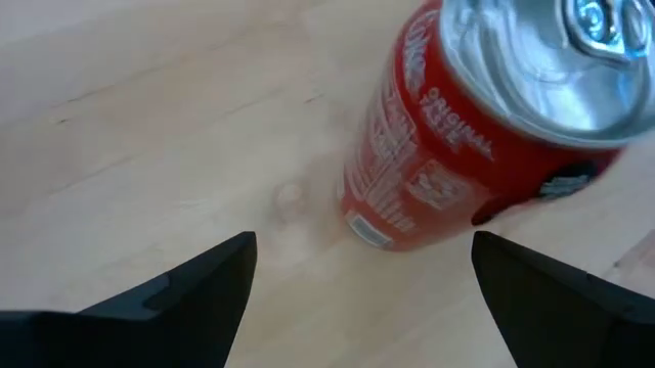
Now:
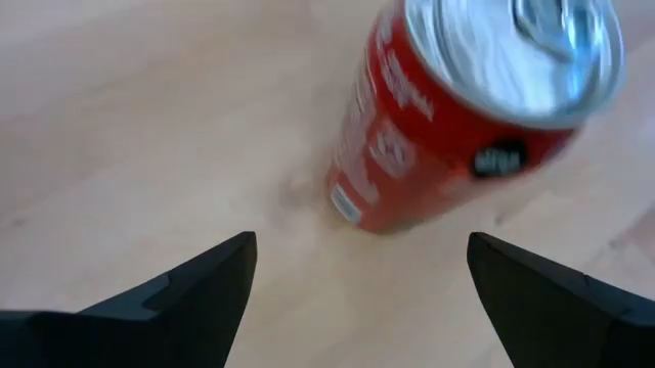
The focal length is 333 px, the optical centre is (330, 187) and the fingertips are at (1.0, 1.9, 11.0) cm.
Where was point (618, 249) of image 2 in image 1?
[624, 269]
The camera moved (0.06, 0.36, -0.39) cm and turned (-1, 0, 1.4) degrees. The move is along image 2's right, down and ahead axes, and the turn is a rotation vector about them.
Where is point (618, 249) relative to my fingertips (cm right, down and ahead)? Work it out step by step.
Same point in image 1: (624, 269)
Lens distortion: small
Without the rotation = (624, 269) rotated by (1, 0, -1.4) degrees = (625, 256)
Disparity in x = 625 - 618 = 7 px, too small to triangulate
Depth by eye ≈ 20.7 cm
Right of the camera ≈ 18.2 cm
Down from the camera ≈ 4.0 cm
Offset = (right, down, depth) - fingertips = (18.2, 4.0, 20.7) - (1.0, 1.9, 11.0) = (17.2, 2.1, 9.7) cm
Between the fingers? no
